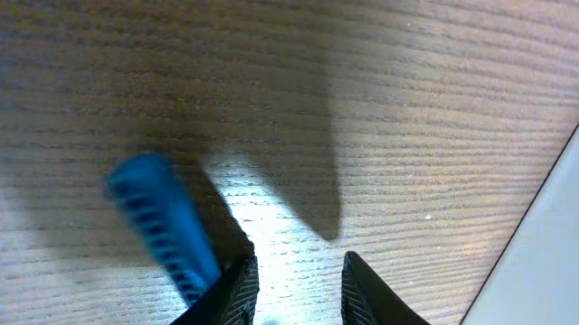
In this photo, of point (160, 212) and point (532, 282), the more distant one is point (532, 282).
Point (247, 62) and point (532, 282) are 6 inches apart.
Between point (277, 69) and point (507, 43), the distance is 3 inches.
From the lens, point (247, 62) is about 3 inches away.
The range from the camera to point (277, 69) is 3 inches.
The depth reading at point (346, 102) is 3 inches.
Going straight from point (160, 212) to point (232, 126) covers 1 inch.
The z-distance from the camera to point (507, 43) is 3 inches.
